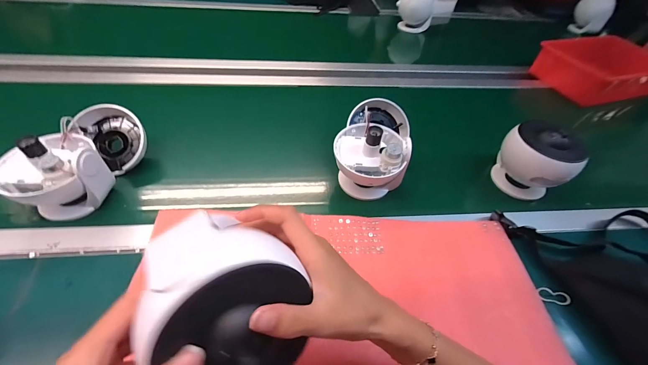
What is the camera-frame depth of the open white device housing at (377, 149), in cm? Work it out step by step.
Edges: (372, 98), (372, 200)
Real size across the line of sight ≈ 18.5 cm
Size in pixels = 200 − 98 = 102 px
Focal length ≈ 290 px
Distance = focal length × real size ÷ size in pixels = 290 × 18.5 ÷ 102 = 52.6 cm
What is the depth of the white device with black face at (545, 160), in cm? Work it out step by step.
Edges: (505, 134), (580, 172)
Real size across the line of sight ≈ 14.9 cm
Size in pixels = √((580 − 505)² + (172 − 134)²) = 84 px
Distance = focal length × real size ÷ size in pixels = 290 × 14.9 ÷ 84 = 51.4 cm
